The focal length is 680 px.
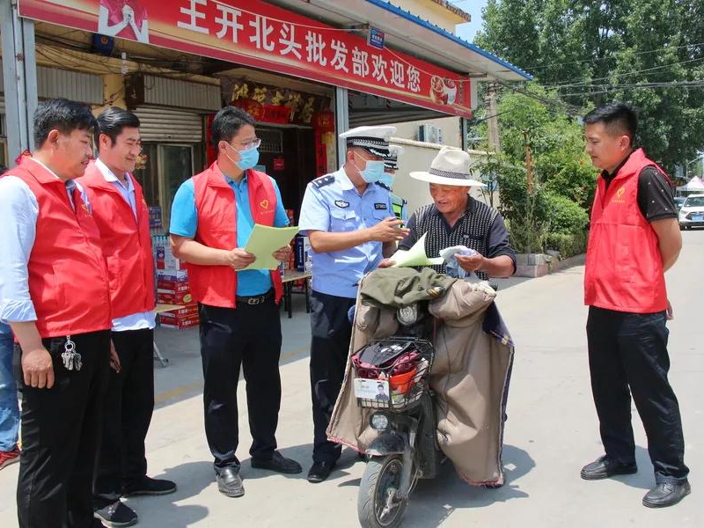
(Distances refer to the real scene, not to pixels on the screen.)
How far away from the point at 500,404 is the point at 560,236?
11.1 metres

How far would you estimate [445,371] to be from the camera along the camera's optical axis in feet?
11.0

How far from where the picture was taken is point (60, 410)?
2.58 m

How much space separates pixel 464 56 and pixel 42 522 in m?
9.20

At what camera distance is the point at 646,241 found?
3.37 m

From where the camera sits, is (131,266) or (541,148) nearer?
(131,266)

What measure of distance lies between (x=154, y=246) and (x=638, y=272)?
248 inches

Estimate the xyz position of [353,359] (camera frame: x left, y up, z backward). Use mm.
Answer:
(-6, -452, -3213)

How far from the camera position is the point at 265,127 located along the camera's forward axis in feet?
35.6

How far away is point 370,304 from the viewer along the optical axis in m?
3.31

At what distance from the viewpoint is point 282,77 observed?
32.6 feet

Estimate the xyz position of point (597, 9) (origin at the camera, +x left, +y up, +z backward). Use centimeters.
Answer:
(-995, 1031, -2739)

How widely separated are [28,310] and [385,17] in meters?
6.49

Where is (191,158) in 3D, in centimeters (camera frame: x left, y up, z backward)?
(227, 149, -960)

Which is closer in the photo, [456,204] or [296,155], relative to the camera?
[456,204]

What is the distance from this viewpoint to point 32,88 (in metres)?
4.58

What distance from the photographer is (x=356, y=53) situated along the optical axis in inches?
319

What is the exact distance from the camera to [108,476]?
326 centimetres

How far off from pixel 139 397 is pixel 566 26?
2841cm

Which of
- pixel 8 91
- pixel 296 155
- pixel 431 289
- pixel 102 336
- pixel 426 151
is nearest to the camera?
pixel 102 336

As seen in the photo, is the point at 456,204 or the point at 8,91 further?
the point at 8,91

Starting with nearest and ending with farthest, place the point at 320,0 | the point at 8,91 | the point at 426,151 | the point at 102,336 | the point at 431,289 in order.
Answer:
the point at 102,336
the point at 431,289
the point at 8,91
the point at 320,0
the point at 426,151

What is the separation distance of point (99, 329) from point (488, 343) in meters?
1.86
